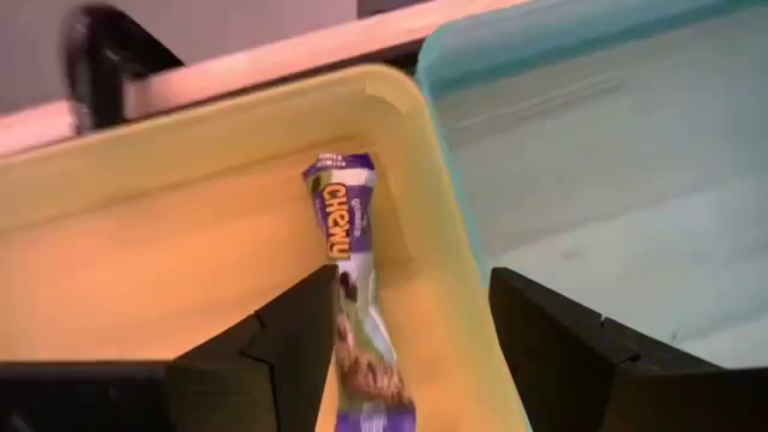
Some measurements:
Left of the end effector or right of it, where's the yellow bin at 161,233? left
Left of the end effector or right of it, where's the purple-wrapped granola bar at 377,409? left
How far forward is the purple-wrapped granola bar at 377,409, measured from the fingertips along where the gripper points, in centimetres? 4.0 cm
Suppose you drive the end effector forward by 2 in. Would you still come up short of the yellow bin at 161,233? yes
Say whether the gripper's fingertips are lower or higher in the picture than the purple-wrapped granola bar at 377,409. higher
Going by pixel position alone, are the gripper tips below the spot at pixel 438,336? no
